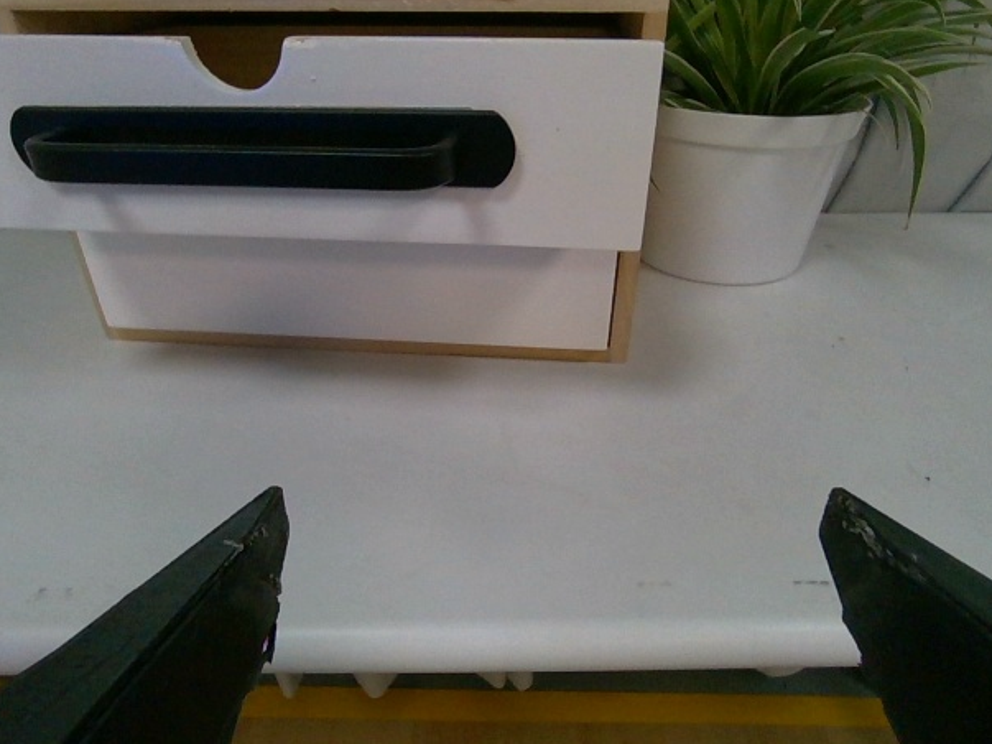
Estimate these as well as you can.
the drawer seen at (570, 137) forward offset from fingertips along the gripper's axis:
18.4 cm
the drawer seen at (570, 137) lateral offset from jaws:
Right by 2.3 cm
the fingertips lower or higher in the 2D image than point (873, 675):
Higher
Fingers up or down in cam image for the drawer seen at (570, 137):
Up
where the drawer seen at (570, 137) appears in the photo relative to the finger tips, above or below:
Above
